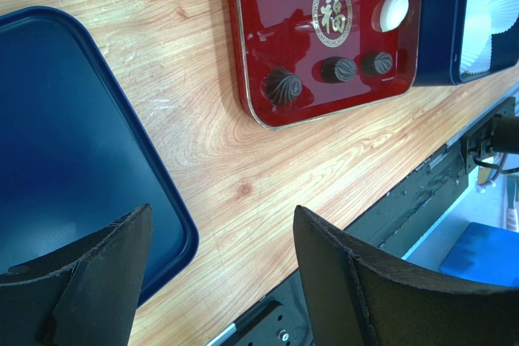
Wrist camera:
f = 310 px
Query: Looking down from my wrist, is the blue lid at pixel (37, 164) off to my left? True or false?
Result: true
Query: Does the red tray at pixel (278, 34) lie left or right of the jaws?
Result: right
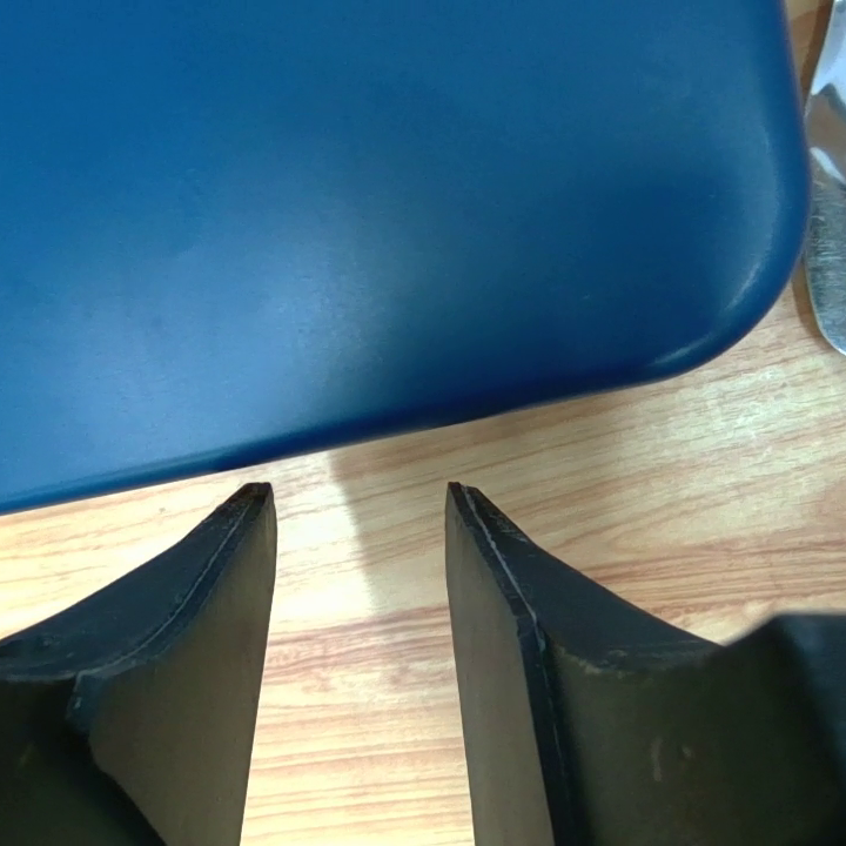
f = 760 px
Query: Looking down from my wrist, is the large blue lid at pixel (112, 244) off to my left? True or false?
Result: true
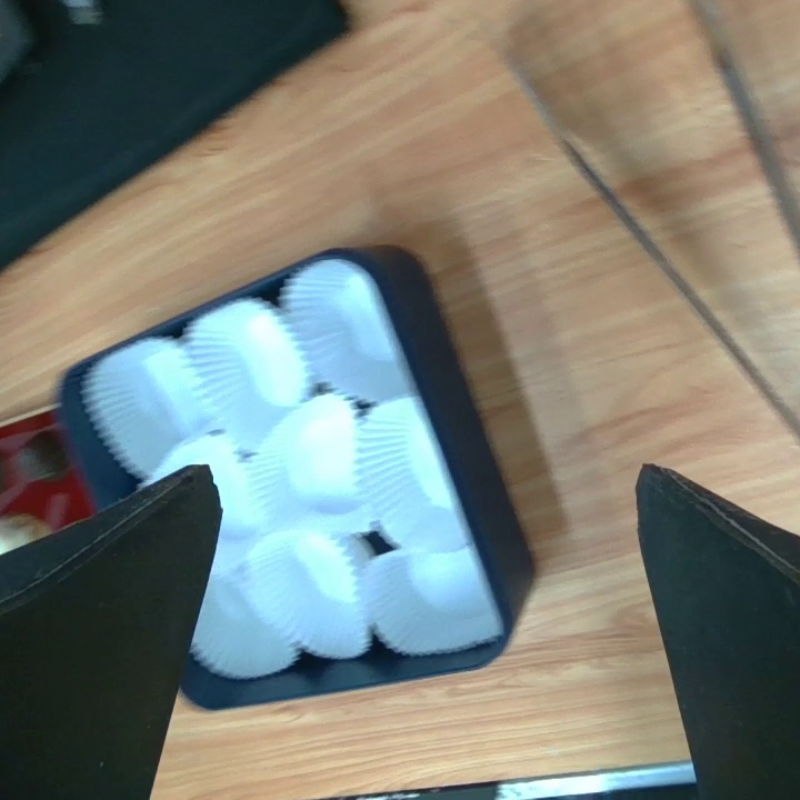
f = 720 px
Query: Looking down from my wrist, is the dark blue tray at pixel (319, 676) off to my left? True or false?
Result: true
